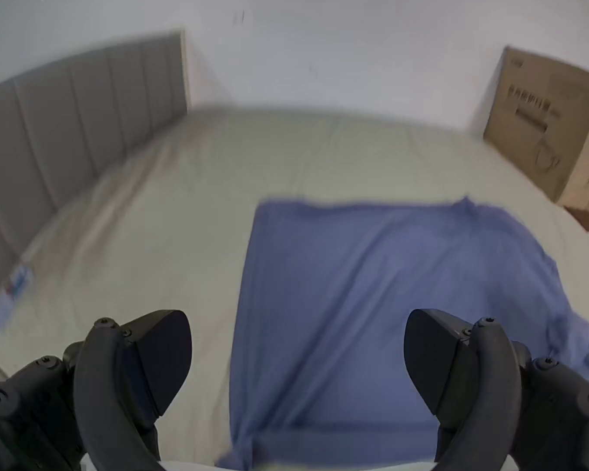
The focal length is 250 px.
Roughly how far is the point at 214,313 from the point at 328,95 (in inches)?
38.96

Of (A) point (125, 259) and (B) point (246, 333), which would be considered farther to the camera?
(A) point (125, 259)

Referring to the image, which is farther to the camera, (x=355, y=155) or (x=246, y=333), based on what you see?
(x=355, y=155)

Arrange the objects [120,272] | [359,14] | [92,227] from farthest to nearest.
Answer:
1. [359,14]
2. [92,227]
3. [120,272]

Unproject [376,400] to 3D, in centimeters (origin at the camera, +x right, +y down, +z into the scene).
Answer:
(9.1, 19.4, 23.7)

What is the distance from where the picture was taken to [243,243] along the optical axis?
0.41 metres

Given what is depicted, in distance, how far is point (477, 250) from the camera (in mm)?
399

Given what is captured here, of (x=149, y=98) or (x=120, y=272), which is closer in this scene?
(x=120, y=272)

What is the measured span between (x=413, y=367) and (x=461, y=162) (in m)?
0.83

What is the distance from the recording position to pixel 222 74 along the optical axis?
90.9cm

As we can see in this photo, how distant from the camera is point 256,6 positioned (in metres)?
0.69

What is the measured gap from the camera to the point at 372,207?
48.6cm

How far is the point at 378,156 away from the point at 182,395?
2.315 ft

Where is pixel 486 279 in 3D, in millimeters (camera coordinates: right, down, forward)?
(337, 92, 352)

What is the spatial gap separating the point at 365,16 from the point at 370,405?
1169mm

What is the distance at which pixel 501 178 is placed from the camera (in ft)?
2.07

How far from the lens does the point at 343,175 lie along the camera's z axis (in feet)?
1.88

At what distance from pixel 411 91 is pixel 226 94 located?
851 millimetres

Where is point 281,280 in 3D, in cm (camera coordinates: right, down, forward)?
(-1.9, 6.6, 36.0)

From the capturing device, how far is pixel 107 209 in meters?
0.45

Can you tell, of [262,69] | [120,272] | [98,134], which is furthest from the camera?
[262,69]

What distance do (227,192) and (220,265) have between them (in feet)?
0.64

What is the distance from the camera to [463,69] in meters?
0.77
